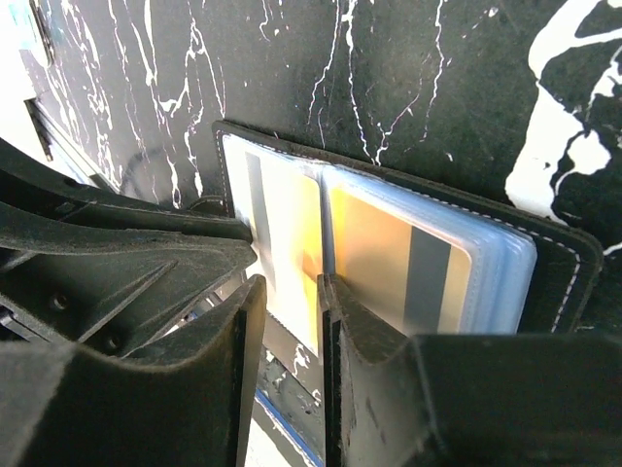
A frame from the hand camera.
Q: Please say if the card holder @ column 569, row 263 is on the left or right of the tool.
A: right
Q: Report the depth value at the card holder @ column 569, row 263. A rough figure will do.
A: 9 centimetres
